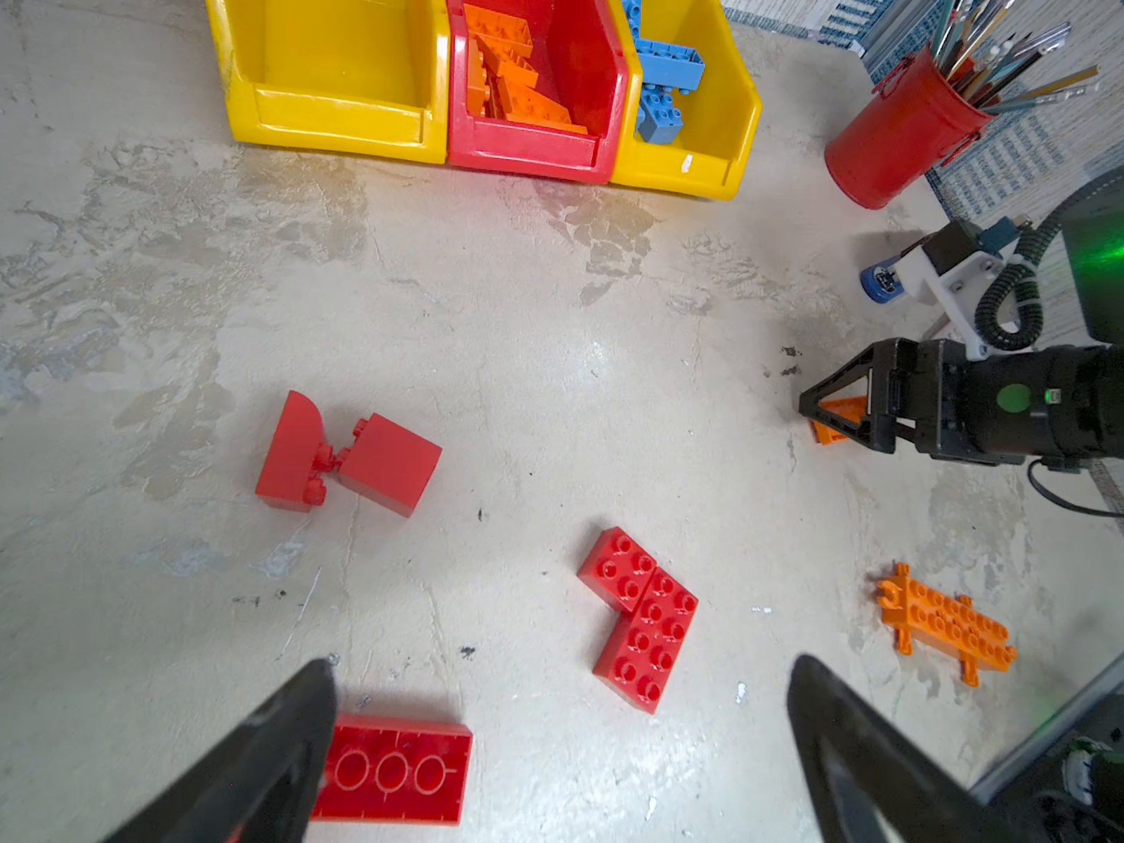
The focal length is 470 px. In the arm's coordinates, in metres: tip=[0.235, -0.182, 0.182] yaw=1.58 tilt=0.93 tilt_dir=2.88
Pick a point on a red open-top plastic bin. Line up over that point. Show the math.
Red open-top plastic bin: pixel (580, 65)
Spot straight below the gripper: (443, 652)
Offset right in the image ≈ 0.062 m
Offset up in the image ≈ 0.382 m
Image right, in the arm's axes = (cos(yaw), sin(yaw)) = (cos(1.58), sin(1.58)) = (-0.009, 1.000)
Image up, in the arm's axes = (-sin(yaw), cos(yaw)) = (-1.000, -0.009)
Move = offset right * image right + offset up * image up = 0.062 * (-0.009, 1.000) + 0.382 * (-1.000, -0.009) = (-0.383, 0.059) m
New position = tip + move = (0.235, -0.182) + (-0.383, 0.059) = (-0.148, -0.123) m
Distance to move = sqrt((-0.383)^2 + 0.059^2) = 0.388 m
Lined up before the move (within 0.02 m)? 0.388 >= 0.02, so no
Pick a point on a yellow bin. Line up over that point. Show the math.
Yellow bin: pixel (336, 77)
Spot straight below the gripper: (443, 652)
Offset right in the image ≈ -0.108 m
Offset up in the image ≈ 0.344 m
Image right, in the arm's axes = (cos(yaw), sin(yaw)) = (cos(1.58), sin(1.58)) = (-0.009, 1.000)
Image up, in the arm's axes = (-sin(yaw), cos(yaw)) = (-1.000, -0.009)
Move = offset right * image right + offset up * image up = -0.108 * (-0.009, 1.000) + 0.344 * (-1.000, -0.009) = (-0.343, -0.111) m
New position = tip + move = (0.235, -0.182) + (-0.343, -0.111) = (-0.108, -0.293) m
Distance to move = sqrt((-0.343)^2 + (-0.111)^2) = 0.361 m
Lined up before the move (within 0.02 m)? 0.361 >= 0.02, so no
